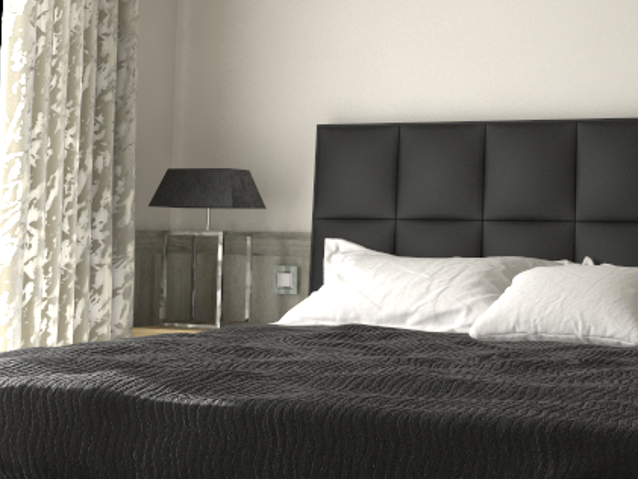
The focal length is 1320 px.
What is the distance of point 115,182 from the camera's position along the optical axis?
5.80 metres

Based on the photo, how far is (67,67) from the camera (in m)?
5.44

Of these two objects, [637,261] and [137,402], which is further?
[637,261]

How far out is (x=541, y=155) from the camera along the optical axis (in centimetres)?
543

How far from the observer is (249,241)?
5.95 m

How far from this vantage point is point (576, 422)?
259 cm

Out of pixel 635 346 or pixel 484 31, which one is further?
pixel 484 31

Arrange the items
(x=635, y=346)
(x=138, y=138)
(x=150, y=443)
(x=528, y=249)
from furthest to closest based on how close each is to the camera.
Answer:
(x=138, y=138) → (x=528, y=249) → (x=635, y=346) → (x=150, y=443)

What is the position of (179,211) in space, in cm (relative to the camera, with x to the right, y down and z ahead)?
(-66, -14, 638)

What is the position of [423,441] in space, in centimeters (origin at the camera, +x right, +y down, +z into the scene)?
(21, 40, 269)

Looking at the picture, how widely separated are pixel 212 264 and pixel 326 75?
1.05 m

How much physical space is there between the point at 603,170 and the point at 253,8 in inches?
74.7

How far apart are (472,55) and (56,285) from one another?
2001 millimetres

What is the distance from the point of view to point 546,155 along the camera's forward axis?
5424 mm

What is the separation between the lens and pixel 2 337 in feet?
17.1

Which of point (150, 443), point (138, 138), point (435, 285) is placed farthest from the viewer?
point (138, 138)

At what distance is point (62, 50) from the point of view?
542 centimetres

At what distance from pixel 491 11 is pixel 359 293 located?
1412 millimetres

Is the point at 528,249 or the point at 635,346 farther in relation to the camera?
the point at 528,249

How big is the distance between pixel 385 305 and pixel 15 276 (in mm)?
1435

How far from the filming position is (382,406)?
2787 millimetres

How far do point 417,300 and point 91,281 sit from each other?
147cm

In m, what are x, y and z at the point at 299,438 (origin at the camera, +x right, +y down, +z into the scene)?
(-0.04, 0.41, 2.81)
